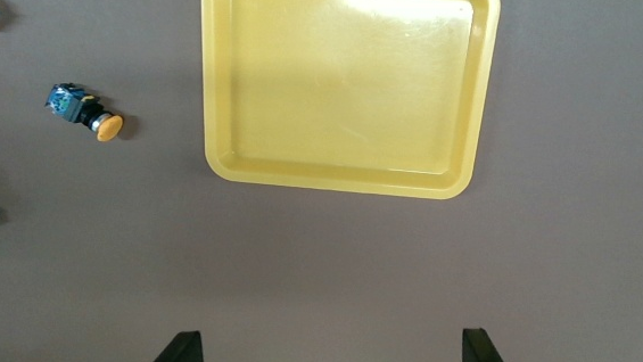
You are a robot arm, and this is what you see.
from the fingertips, is the yellow tray located at [345, 70] under 30 cm away
True or false? false
